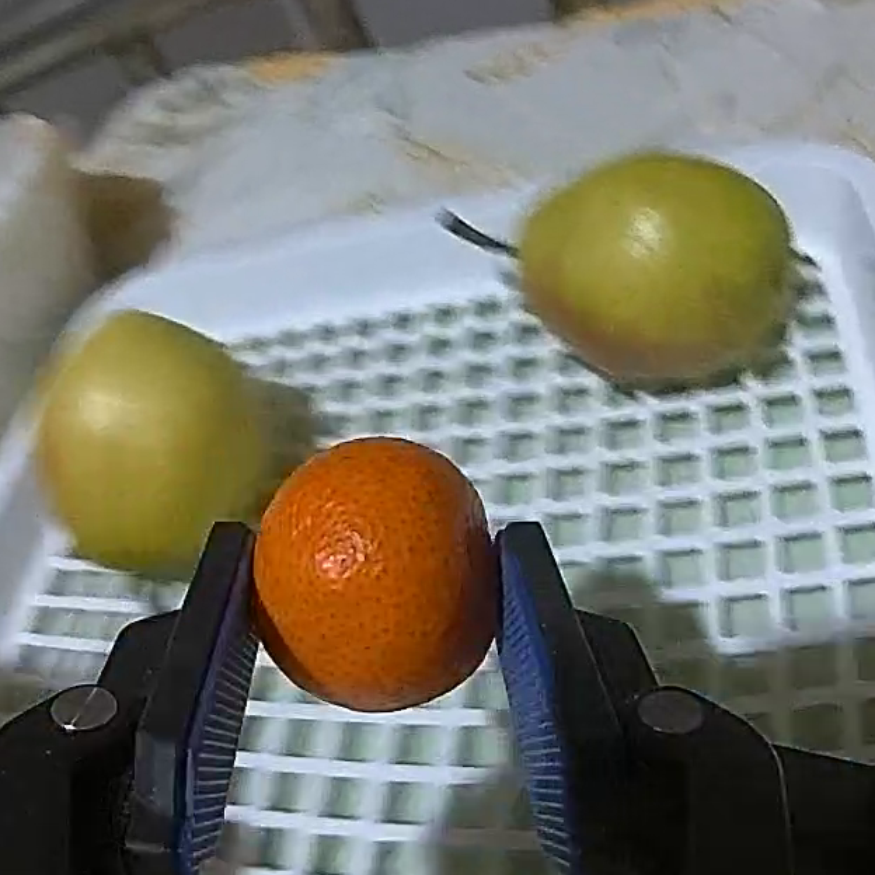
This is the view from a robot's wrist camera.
please estimate depth for the orange at 376,563
Reply in plain English.
Answer:
Depth: 10.0 cm.
Not the length, the width: how wide is the orange at 376,563? Reply in plain English.
Answer:
My estimate is 3.0 cm.
